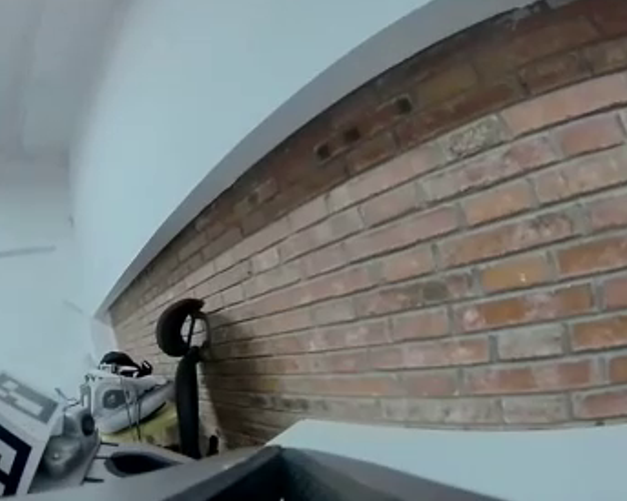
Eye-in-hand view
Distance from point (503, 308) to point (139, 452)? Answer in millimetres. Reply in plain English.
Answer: The estimated distance from point (503, 308) to point (139, 452) is 509mm.
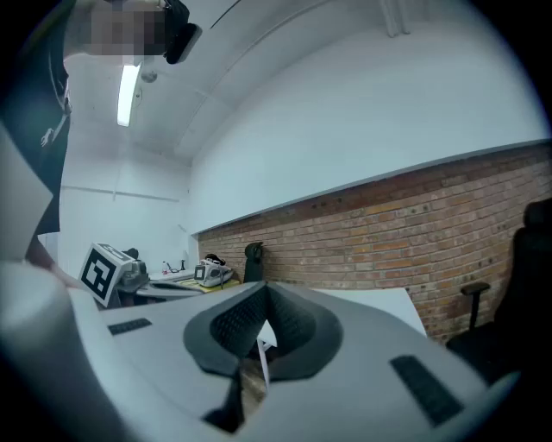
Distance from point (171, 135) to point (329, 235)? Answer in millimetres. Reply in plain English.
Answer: The estimated distance from point (171, 135) to point (329, 235) is 2659mm.
